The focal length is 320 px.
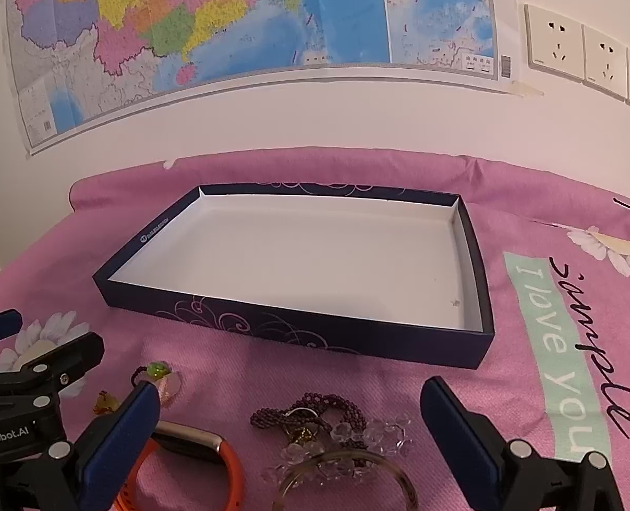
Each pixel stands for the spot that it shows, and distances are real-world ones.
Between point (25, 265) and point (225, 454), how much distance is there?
45.0cm

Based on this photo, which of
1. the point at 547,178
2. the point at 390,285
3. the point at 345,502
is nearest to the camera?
the point at 345,502

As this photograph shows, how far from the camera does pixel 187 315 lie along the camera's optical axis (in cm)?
20.9

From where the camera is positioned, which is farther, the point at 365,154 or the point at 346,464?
the point at 365,154

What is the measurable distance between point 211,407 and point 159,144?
1.469 ft

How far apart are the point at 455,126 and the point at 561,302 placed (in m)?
0.251

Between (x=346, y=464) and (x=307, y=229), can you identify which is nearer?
(x=346, y=464)

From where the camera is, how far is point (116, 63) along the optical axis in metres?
0.381

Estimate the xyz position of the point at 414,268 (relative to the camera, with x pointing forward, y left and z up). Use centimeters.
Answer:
(25.3, -8.1, -0.9)

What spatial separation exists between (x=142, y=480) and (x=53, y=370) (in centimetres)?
7.6

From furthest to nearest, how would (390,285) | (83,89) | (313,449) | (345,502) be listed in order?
(83,89), (390,285), (313,449), (345,502)

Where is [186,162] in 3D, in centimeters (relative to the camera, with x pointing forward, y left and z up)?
(45.0, 19.3, 14.8)

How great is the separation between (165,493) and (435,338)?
0.165m

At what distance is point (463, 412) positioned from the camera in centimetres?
8.0

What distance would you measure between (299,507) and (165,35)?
1.789ft

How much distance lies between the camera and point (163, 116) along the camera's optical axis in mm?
429

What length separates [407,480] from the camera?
105 millimetres

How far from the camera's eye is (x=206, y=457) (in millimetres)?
126

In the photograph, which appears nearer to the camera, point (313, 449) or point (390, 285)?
point (313, 449)

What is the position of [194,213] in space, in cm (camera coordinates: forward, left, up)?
(36.0, 14.2, 5.2)

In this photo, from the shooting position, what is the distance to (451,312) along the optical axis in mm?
209

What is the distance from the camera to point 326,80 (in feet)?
1.192

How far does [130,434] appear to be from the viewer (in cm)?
7.0
